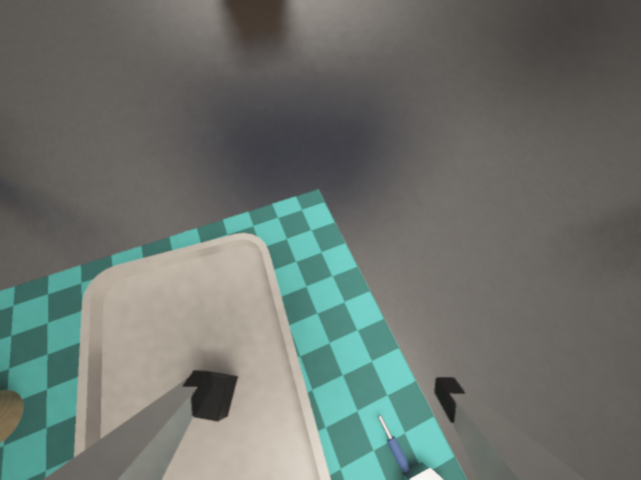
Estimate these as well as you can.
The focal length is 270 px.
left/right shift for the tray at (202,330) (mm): 114 to the left
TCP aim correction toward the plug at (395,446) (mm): 57 to the right / 117 down
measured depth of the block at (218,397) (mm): 204
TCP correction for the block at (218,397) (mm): 79 to the left / 70 down
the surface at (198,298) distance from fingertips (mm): 191
